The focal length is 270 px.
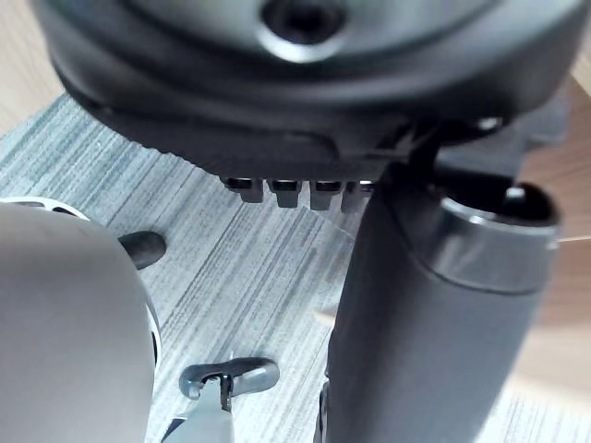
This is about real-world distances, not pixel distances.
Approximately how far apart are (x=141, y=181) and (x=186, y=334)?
31.4cm

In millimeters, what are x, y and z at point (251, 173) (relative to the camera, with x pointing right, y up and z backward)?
(-16, 18, -80)

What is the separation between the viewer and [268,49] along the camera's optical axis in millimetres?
38

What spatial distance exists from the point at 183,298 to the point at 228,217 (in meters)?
0.186

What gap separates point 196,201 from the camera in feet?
1.859

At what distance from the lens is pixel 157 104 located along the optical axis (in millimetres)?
54

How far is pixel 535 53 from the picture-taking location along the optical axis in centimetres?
3.7

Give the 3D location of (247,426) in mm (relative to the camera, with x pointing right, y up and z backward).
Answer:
(-127, -401, -577)

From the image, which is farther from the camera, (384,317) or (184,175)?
(184,175)

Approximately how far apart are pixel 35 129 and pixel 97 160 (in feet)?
0.366

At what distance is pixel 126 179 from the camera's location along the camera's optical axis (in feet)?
1.735

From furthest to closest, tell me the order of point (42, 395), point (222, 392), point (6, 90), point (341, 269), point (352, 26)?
point (341, 269)
point (222, 392)
point (6, 90)
point (42, 395)
point (352, 26)

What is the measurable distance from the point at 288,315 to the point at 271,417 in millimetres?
218

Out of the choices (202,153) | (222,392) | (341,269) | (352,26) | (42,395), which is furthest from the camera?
(341,269)

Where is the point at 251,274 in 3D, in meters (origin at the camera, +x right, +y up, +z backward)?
(-0.121, -0.084, -0.595)

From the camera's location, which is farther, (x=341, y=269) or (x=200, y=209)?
(x=341, y=269)

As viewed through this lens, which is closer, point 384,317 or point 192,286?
point 384,317

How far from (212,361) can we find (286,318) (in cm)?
17.1

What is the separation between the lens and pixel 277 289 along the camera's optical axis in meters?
0.612

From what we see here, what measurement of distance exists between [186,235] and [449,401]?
0.578 meters

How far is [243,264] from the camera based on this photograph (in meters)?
0.590

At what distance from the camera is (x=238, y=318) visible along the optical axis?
0.581 metres

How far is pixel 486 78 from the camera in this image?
39mm
